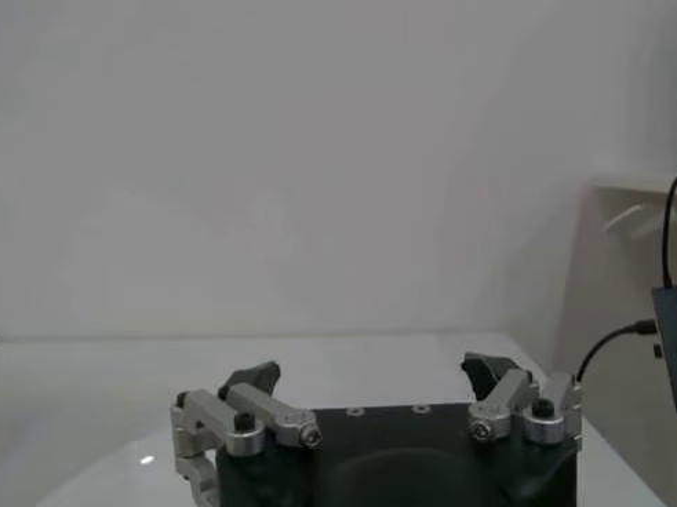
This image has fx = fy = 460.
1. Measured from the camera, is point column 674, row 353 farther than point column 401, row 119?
no
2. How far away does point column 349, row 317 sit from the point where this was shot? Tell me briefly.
Depth: 64 centimetres.
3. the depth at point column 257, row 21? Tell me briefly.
About 55 centimetres from the camera.
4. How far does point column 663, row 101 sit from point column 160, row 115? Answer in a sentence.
It's about 63 centimetres.
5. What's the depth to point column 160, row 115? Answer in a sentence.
It's 58 centimetres away.
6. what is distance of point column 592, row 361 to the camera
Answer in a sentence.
That's 63 centimetres.
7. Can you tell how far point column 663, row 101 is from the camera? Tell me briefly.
Somewhere near 56 centimetres.
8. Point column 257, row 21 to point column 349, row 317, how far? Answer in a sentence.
I get 40 centimetres.
